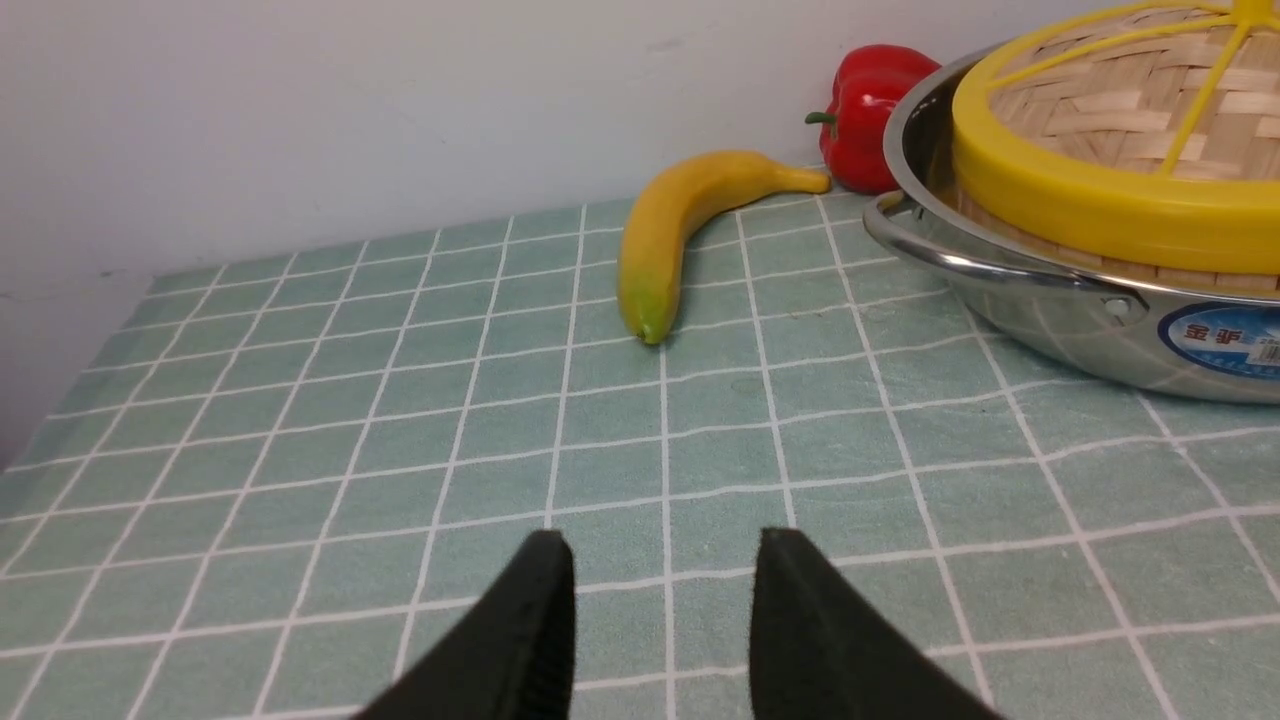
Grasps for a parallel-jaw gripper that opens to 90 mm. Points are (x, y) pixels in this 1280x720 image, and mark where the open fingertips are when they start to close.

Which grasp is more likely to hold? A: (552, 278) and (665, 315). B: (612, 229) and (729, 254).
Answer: B

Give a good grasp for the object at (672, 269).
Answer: [[620, 224], [728, 247]]

